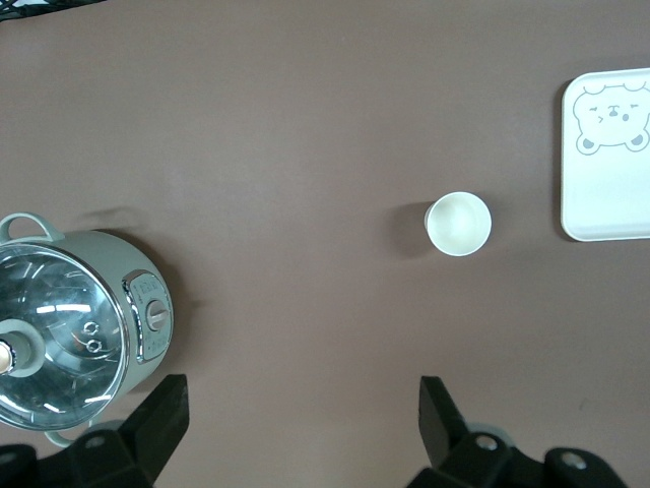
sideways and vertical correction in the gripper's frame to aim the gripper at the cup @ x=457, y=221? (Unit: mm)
Right: 192 mm / up: 66 mm.
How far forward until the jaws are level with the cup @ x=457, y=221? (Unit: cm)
39.8 cm.
